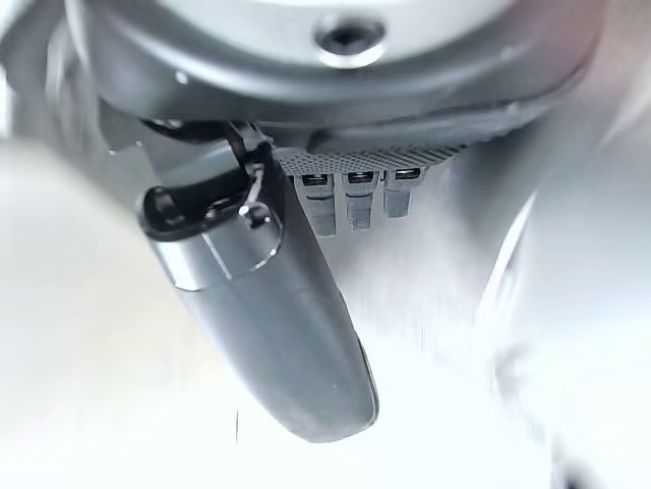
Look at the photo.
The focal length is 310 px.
Operator: What is the depth value of the point at (24, 74), in centimeters?
Robot: Approx. 16.9 centimetres
Operator: The point at (169, 241) is how far from the camera, in centimeters?
Robot: Approx. 5.6 centimetres
Operator: which is nearer, the point at (608, 120) or the point at (532, 252)
Robot: The point at (608, 120)
Operator: How far off is the point at (608, 120) from the point at (563, 355), in centimeters?
Robot: Approx. 9.0 centimetres
